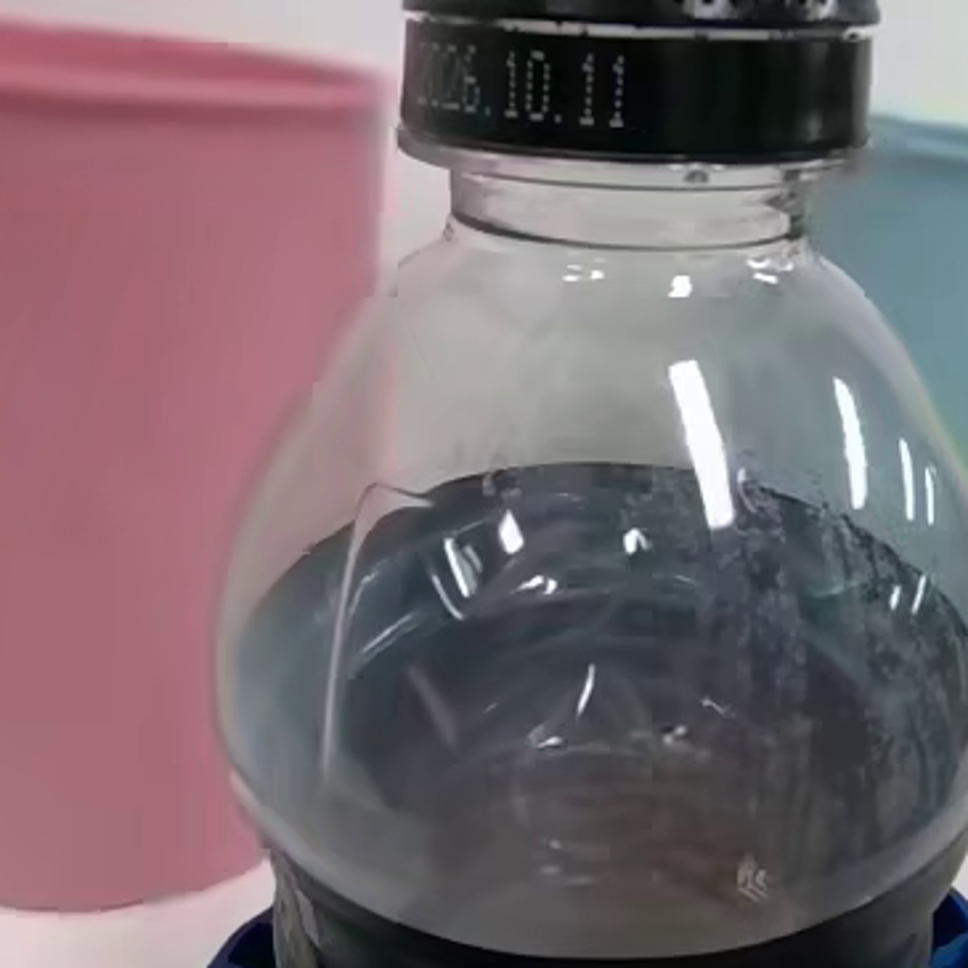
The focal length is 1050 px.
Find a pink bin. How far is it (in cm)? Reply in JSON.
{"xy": [147, 271], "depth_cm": 21.9}
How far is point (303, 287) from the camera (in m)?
0.250
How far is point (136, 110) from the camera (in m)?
0.202
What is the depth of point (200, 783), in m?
0.291
